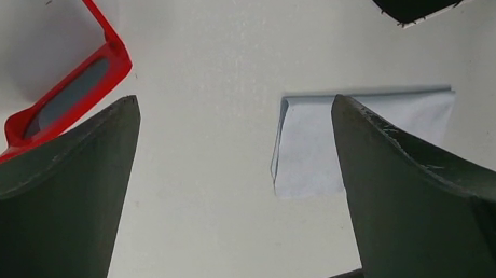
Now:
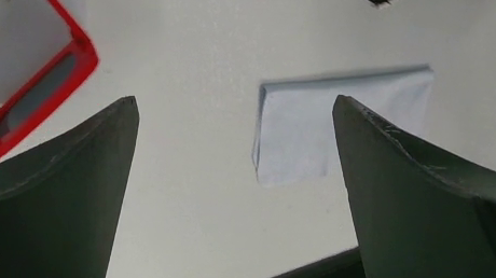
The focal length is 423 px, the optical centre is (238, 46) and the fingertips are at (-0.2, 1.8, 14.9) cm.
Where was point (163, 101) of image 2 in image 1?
[187, 108]
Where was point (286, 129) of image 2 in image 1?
[305, 142]
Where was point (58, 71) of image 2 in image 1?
[91, 74]
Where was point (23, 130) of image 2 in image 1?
[54, 130]
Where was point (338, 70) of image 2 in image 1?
[359, 87]
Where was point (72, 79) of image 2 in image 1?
[104, 82]
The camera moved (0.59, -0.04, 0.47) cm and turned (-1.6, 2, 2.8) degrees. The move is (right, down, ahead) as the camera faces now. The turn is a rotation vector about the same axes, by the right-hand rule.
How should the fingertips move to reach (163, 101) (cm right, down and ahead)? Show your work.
Match in image 1: (187, 108)
Lens distortion: small
With the camera's turn undone = (187, 108) rotated by (1.6, -2, -2.8) degrees = (175, 99)
Shift in x = 175 - 163 = 12 px
Pixels from centre = 175 - 238 = -63 px
Depth = (focal length * move right - pixels from centre * move ahead) / shift = (423 * 0.59 - (-63) * 0.47) / 12 = (249.57 - (-29.61)) / 12 = 279.18 / 12 = 23.3 cm
Right of the camera = (x - centre x) * depth / focal length = (163 - 238) * 23.3 / 423 = -4.1 cm
Down from the camera = (y - centre y) * depth / focal length = (101 - 46) * 23.3 / 423 = 3.0 cm
Offset = (right, down, depth) - fingertips = (-4.1, 3.0, 23.3) - (-0.2, 1.8, 14.9) = (-3.9, 1.2, 8.4) cm
Between the fingers? no
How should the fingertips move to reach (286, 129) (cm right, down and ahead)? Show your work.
Match in image 1: (305, 142)
Lens distortion: small
With the camera's turn undone = (305, 142) rotated by (1.6, -2, -2.8) degrees = (294, 126)
Shift in x = 294 - 286 = 8 px, too small to triangulate
Depth: about 27.0 cm
Right of the camera = (x - centre x) * depth / focal length = (286 - 238) * 27.0 / 423 = 3.1 cm
Down from the camera = (y - centre y) * depth / focal length = (129 - 46) * 27.0 / 423 = 5.3 cm
Offset = (right, down, depth) - fingertips = (3.1, 5.3, 27.0) - (-0.2, 1.8, 14.9) = (3.3, 3.5, 12.1) cm
Between the fingers? no
